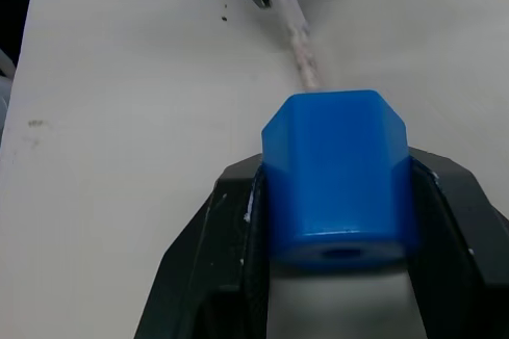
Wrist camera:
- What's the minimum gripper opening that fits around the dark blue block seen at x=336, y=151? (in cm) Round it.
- 3 cm.
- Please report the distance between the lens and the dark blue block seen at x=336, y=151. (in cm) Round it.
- 8 cm.
